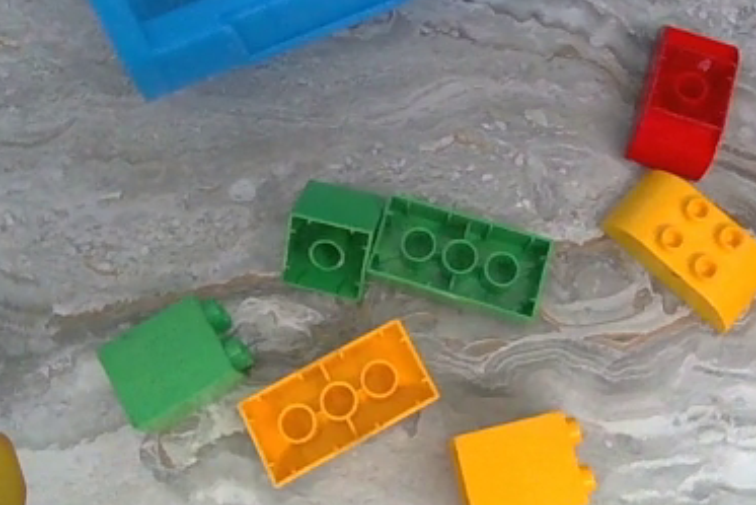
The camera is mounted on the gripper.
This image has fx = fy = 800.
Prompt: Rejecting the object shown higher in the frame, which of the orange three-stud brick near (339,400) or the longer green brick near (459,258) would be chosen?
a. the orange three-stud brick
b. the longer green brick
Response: a.

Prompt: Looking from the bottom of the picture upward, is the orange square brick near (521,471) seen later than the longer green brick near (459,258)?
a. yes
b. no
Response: b.

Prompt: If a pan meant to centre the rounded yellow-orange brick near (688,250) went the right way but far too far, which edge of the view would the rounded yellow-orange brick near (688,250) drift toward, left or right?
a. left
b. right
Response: a.

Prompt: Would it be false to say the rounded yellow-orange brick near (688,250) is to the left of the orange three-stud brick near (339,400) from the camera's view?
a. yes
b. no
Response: a.

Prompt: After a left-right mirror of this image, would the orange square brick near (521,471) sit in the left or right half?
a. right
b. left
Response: b.

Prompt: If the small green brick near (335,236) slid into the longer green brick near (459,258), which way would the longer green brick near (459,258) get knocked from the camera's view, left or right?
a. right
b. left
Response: a.

